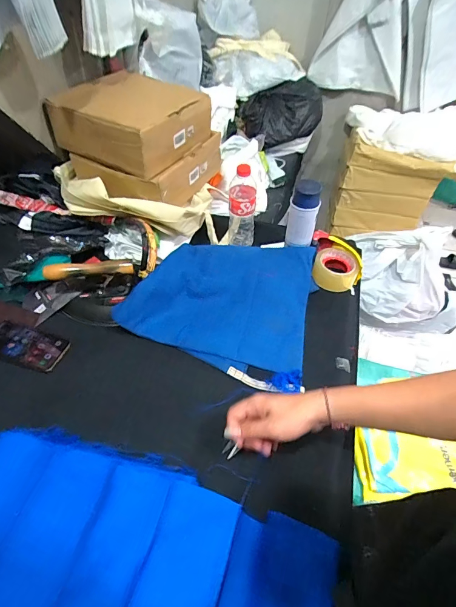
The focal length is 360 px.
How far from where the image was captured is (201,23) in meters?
1.351

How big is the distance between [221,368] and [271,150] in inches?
40.57

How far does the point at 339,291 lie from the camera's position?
831 millimetres

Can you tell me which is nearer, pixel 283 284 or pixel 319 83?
pixel 283 284

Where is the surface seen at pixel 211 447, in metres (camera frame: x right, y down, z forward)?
(-0.026, 0.231, 0.572)

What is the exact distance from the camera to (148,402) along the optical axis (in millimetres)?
643

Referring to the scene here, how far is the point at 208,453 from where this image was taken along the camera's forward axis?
56.4cm

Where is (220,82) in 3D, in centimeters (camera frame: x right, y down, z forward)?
(-2.7, -77.9, 125.4)

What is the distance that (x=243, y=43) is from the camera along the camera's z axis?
54.52 inches

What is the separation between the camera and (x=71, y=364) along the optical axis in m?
0.690

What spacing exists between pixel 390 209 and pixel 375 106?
392 mm

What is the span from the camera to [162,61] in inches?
39.37

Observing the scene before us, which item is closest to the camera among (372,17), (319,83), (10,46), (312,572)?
(312,572)

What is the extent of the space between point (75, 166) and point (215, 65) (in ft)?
2.666

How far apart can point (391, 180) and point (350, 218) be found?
207 millimetres

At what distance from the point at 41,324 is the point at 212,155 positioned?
55.3 cm

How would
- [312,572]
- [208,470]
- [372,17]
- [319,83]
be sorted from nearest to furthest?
[312,572] → [208,470] → [372,17] → [319,83]

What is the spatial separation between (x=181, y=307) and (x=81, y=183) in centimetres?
34.9

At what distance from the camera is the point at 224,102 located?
4.166ft

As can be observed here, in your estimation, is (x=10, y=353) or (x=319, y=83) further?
(x=319, y=83)

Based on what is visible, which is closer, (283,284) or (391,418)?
(391,418)

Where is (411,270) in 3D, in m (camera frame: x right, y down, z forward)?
(0.657, -0.118, 1.279)

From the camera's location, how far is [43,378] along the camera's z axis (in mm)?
673
